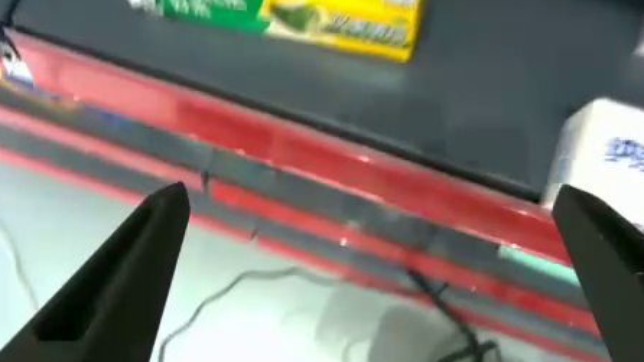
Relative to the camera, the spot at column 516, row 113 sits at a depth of 28.8 centimetres.
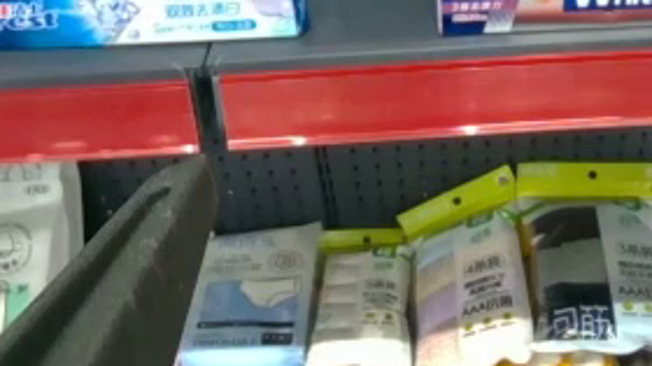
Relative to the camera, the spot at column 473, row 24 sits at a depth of 40.5 centimetres.
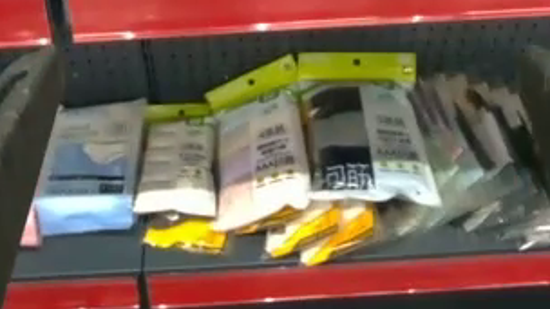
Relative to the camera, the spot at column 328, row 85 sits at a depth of 76.1 centimetres.
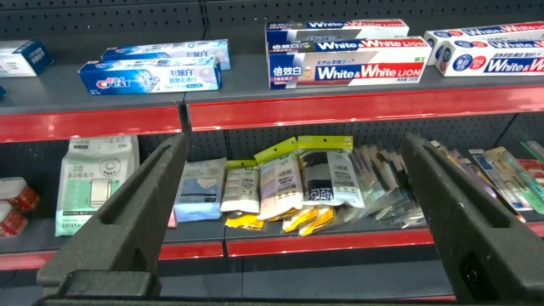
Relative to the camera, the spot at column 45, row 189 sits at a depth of 82.8 centimetres.
